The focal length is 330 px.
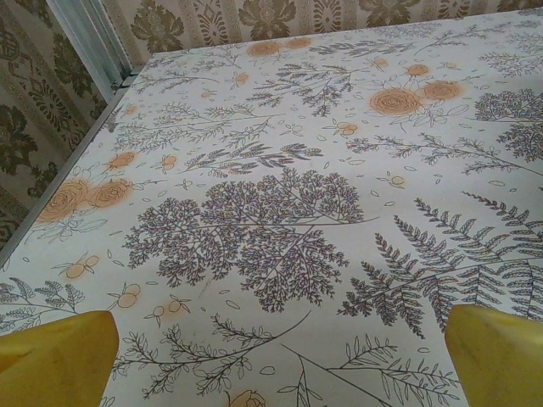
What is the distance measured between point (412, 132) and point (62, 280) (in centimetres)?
26.3

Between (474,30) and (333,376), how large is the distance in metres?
0.368

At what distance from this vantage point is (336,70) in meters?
0.326

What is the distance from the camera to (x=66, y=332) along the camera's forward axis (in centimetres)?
7.7

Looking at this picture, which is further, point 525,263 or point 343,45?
point 343,45

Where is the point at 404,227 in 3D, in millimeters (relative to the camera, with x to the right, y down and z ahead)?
(77, 14, 195)

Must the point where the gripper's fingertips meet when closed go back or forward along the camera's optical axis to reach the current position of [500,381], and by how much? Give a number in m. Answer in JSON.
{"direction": "back", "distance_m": 0.021}

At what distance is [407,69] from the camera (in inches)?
12.10

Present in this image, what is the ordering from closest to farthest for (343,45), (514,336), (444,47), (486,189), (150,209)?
(514,336)
(486,189)
(150,209)
(444,47)
(343,45)

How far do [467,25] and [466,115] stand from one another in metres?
0.167

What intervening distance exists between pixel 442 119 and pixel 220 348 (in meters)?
0.227

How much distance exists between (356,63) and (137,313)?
29.7 cm

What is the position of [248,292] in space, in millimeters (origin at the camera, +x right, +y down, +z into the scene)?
(-14, 49, 182)

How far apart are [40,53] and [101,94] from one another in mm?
92

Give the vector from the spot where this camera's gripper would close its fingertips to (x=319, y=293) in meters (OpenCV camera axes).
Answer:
(0.022, 0.013, 0.082)

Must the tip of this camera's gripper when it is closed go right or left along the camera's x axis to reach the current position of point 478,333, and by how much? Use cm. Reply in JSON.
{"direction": "right", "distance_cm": 4.8}

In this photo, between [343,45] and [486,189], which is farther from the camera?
[343,45]

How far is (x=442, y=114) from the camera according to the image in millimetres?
257

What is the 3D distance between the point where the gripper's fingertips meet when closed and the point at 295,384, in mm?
73

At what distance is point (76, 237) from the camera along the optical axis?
23.0 cm

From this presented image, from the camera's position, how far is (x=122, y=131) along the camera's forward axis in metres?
0.313

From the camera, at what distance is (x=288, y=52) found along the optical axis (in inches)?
14.55

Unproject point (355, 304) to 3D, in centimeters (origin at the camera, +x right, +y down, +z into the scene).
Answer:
(4.1, 5.2, 16.8)

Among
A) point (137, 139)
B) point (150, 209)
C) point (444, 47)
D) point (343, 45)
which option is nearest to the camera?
point (150, 209)

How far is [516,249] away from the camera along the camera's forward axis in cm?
17.4

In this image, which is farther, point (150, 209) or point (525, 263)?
point (150, 209)

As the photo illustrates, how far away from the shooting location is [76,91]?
403mm
